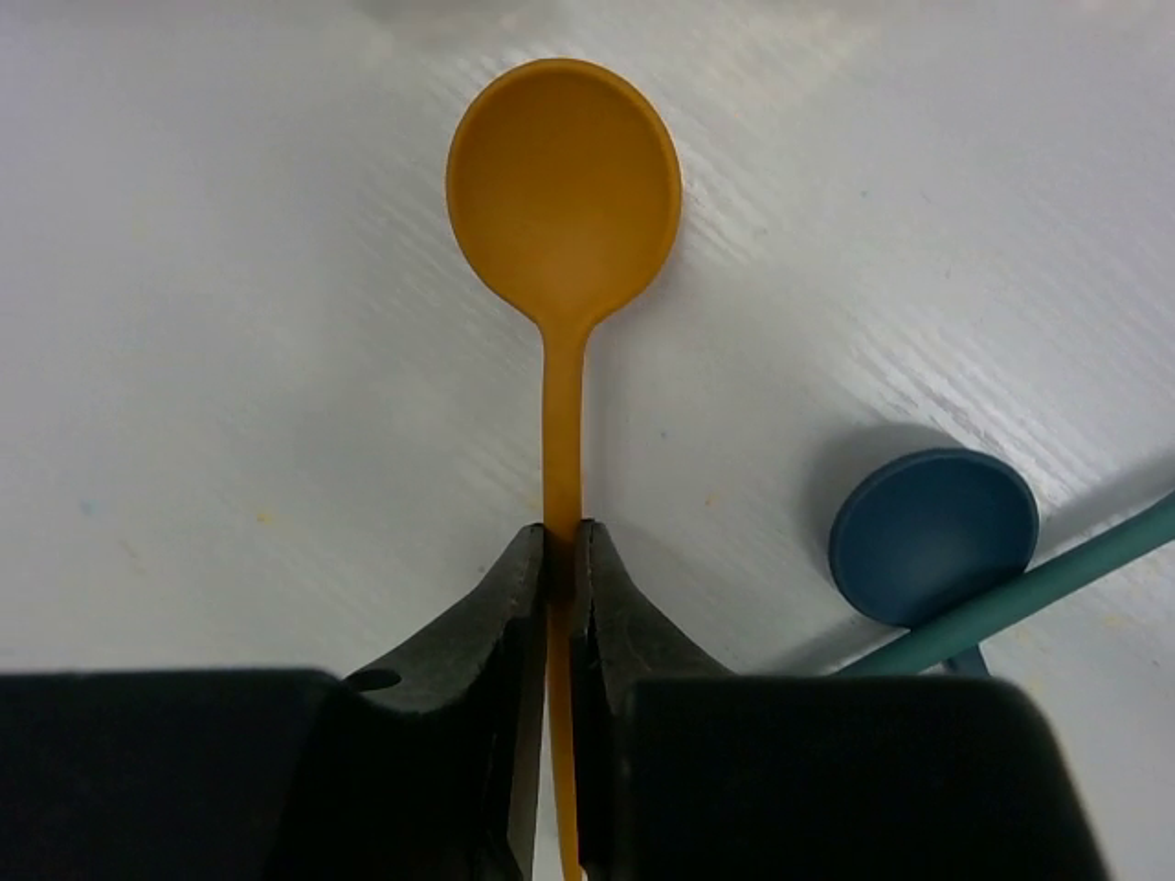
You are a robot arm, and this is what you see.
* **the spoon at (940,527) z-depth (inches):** 5.5
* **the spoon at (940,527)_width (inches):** 1.6
